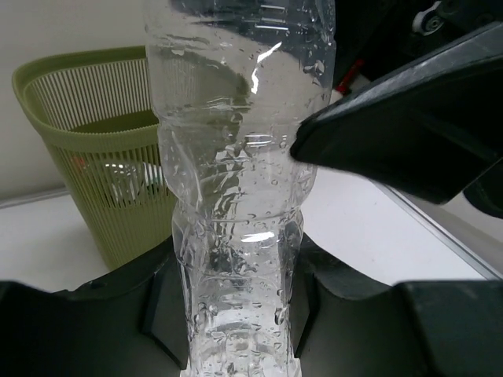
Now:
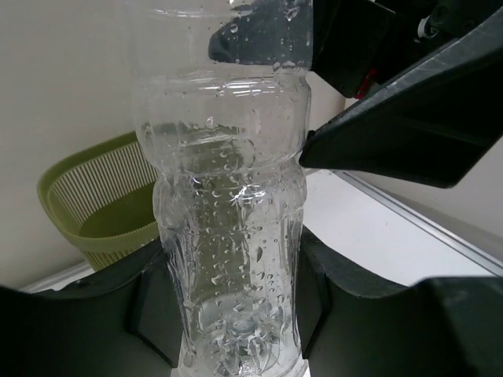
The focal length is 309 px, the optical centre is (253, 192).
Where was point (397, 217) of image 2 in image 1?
[390, 202]
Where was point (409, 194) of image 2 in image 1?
hidden
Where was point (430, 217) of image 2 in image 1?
[422, 208]
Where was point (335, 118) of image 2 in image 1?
moved
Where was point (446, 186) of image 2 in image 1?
moved
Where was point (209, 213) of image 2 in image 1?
moved
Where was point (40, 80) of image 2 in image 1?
out of view
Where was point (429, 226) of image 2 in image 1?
[420, 216]
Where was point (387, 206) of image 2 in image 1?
[382, 191]
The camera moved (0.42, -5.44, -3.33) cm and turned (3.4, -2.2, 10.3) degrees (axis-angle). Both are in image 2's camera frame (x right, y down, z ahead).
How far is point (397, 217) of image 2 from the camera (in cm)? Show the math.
Same point in image 1: (390, 202)
Lens distortion: small
Corrected for the turn = (390, 202) rotated by (-3.4, 2.2, -10.3) degrees = (406, 194)
Disparity in y = 194 - 217 = -23 px
Pixels from centre = 194 - 192 = 2 px
Depth = (focal length × move down - pixels from centre × move ahead) / disparity = (309 × (-5.44) - 2 × (-3.33)) / (-23) = (-1680.96 - (-6.66)) / (-23) = -1674.3 / (-23) = 72.8 cm
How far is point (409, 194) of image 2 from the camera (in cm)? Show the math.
Same point in image 1: hidden, so can't triangulate
Estimated depth ≈ 79.2 cm
